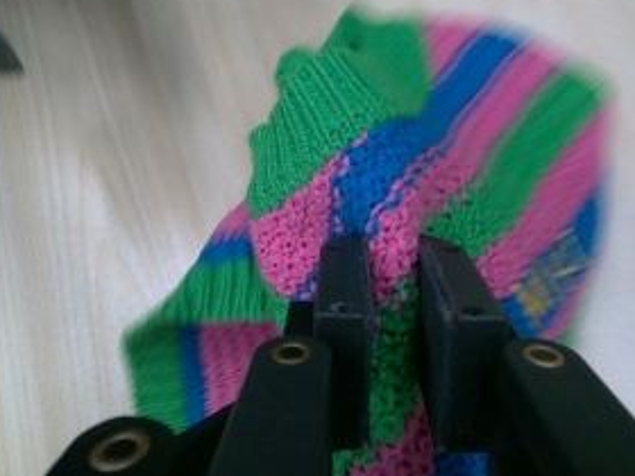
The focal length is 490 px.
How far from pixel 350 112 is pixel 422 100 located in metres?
0.07

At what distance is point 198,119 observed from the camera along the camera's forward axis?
0.20 metres

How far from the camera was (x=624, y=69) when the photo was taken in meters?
0.18

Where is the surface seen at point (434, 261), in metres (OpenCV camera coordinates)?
(0.022, 0.004, 0.090)

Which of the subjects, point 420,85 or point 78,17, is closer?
point 420,85

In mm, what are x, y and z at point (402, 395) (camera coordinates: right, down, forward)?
(16, 29, 89)

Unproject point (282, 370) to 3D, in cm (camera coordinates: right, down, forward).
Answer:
(-0.4, 1.7, 6.4)

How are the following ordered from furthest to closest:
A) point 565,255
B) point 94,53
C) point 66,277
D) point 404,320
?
point 94,53
point 66,277
point 565,255
point 404,320

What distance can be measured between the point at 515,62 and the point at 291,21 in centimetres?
9.5

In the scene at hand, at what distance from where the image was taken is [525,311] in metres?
0.12

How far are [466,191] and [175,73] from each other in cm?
13.8

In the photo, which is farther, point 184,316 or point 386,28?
point 386,28

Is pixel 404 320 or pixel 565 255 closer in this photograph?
pixel 404 320

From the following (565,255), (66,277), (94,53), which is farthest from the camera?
(94,53)

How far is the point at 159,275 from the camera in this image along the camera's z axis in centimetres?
18.2

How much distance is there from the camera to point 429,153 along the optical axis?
10.9 centimetres

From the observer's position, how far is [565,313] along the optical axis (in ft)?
0.44

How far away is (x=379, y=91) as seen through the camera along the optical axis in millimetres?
108

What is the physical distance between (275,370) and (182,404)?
0.271 ft

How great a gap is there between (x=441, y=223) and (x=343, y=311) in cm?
5.1

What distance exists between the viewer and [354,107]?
108 millimetres

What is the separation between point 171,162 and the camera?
0.643ft

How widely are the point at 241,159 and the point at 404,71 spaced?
6.9 centimetres
